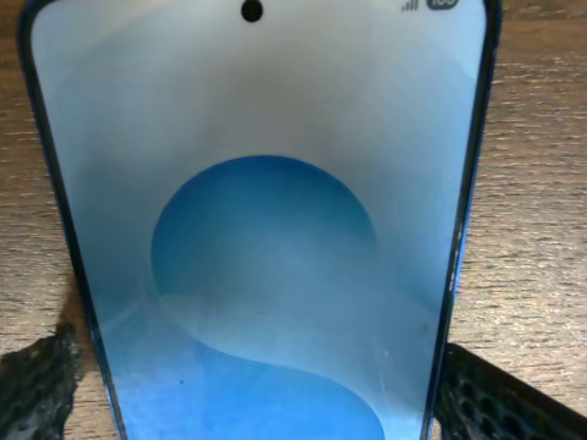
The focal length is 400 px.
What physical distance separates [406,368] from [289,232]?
4.3 cm

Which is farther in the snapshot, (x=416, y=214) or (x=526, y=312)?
(x=526, y=312)

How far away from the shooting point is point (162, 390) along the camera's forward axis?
0.089 m

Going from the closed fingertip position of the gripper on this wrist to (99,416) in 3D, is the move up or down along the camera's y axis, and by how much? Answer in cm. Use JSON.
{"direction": "down", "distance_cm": 2.0}

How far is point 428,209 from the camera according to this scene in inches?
3.06

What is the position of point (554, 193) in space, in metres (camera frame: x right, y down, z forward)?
(0.054, -0.006, 0.087)

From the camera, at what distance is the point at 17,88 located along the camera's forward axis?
71 millimetres

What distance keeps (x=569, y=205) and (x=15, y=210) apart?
0.118 m

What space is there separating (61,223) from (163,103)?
0.109 feet

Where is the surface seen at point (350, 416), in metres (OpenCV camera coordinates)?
(0.013, 0.046, 0.095)

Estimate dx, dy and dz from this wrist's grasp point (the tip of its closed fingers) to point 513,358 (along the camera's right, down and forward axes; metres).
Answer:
(0.064, 0.001, 0.009)

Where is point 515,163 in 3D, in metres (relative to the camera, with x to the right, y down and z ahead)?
(0.045, -0.012, 0.084)

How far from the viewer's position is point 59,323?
92mm

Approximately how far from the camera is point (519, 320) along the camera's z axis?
3.92 inches

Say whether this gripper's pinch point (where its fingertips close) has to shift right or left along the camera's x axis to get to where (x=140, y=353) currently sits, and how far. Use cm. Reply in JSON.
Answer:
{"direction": "left", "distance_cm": 2.5}

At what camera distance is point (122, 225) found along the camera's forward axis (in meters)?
0.074

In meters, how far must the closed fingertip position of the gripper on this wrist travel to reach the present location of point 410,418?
0.039

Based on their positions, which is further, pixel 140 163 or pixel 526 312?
pixel 526 312

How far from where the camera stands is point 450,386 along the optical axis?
91 millimetres

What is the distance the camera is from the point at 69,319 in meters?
0.091

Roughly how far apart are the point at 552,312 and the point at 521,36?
6.4cm

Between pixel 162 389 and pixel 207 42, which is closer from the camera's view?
pixel 207 42

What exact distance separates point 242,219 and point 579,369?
96 millimetres

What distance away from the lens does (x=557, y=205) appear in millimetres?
89

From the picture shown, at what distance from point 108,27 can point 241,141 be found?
28 mm
